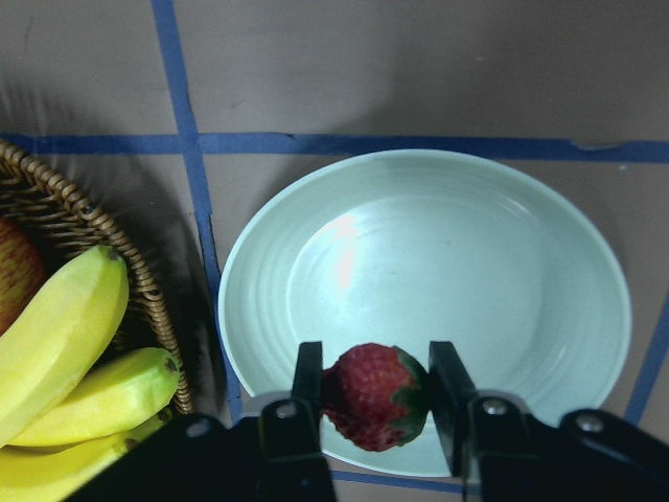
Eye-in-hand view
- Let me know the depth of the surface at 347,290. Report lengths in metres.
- 0.252 m
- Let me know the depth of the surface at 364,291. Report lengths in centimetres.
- 25.2 cm
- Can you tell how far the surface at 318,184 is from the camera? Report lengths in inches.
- 8.3 in
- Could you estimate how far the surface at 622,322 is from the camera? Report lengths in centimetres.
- 22.2 cm
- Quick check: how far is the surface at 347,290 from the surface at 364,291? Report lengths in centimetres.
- 0.9 cm
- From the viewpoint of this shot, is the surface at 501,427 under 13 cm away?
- yes
